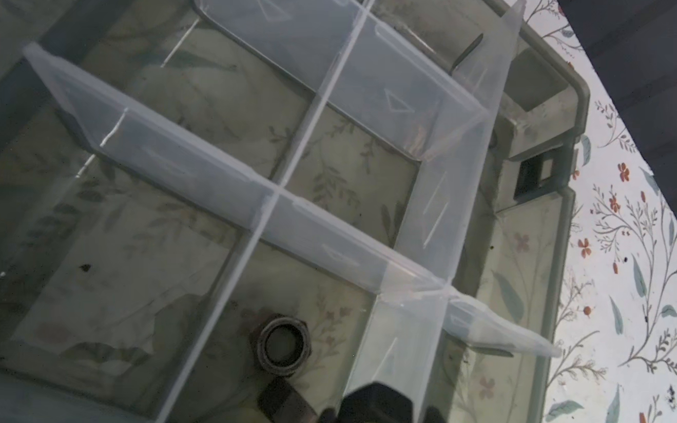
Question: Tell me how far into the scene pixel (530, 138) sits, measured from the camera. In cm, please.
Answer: about 20.6 centimetres

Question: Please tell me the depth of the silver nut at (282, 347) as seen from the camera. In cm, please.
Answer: about 14.2 centimetres

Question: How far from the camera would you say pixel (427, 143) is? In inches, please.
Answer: about 6.8 inches

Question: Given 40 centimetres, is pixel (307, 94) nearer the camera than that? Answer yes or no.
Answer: yes

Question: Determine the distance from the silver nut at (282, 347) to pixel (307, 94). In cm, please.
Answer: about 11.2 centimetres

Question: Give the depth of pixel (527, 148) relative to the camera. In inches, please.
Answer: about 8.0 inches

